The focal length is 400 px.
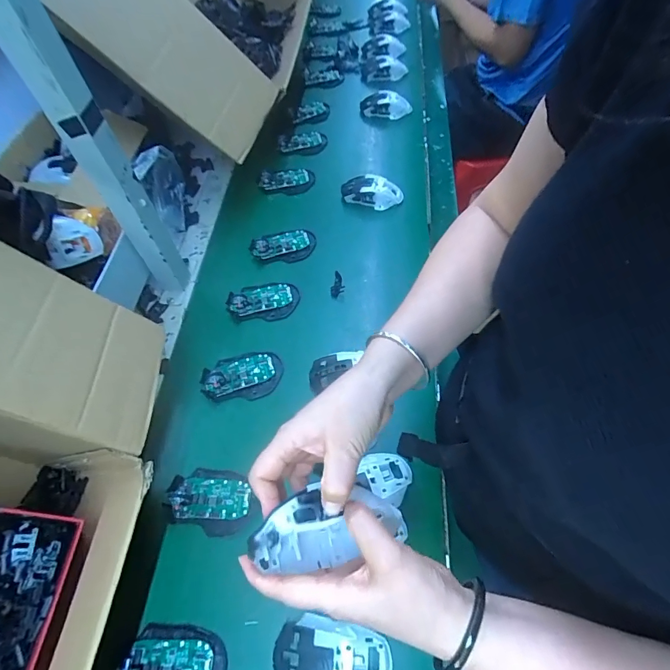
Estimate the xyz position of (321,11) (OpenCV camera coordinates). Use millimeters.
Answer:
(-41, -978, 1222)

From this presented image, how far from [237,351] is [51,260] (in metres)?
0.27

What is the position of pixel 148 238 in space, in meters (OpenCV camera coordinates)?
(-0.270, -0.139, 0.585)

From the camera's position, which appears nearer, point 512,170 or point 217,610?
point 512,170

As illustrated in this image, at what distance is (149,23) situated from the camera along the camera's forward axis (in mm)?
759

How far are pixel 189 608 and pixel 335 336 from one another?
383mm

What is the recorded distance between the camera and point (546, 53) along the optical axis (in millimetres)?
980

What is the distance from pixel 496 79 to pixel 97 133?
1026mm

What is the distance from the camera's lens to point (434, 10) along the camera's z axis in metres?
1.13

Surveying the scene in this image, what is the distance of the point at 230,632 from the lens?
1.421 ft

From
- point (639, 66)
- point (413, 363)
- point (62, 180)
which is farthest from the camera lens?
point (62, 180)

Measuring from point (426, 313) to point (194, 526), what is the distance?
0.38 metres

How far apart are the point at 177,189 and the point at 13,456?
48.5 cm

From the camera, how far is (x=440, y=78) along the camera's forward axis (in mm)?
1006

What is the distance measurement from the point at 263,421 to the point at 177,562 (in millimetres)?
190

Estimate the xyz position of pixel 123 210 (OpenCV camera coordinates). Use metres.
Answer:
(-0.285, -0.168, 0.545)

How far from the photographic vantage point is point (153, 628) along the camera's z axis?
0.44 m

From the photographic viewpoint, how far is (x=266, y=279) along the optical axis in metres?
0.69

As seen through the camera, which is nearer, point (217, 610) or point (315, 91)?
point (217, 610)

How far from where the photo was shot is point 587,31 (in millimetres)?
212

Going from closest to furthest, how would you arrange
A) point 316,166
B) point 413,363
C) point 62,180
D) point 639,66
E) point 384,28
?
point 639,66, point 413,363, point 62,180, point 316,166, point 384,28

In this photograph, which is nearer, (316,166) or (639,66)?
(639,66)

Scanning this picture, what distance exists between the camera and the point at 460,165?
123.7 centimetres
